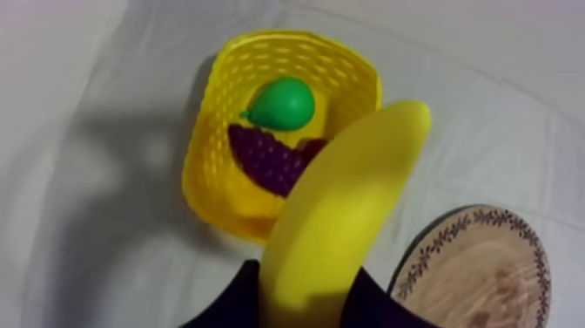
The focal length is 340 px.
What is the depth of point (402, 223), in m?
0.45
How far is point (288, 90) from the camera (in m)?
0.41
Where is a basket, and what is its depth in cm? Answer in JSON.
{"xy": [206, 148], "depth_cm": 37.1}
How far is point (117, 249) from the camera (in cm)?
41.8
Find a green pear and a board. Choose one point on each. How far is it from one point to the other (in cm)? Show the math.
Green pear: at (283, 103), depth ≈ 41.4 cm
Board: at (479, 269), depth ≈ 43.6 cm
Offset across the image ≈ 37.5 cm
Depth offset = 43.6 - 41.4 = 2.2 cm
Distance = √(offset across the image² + depth offset²) = √(37.5² + 2.2²) = 37.6 cm
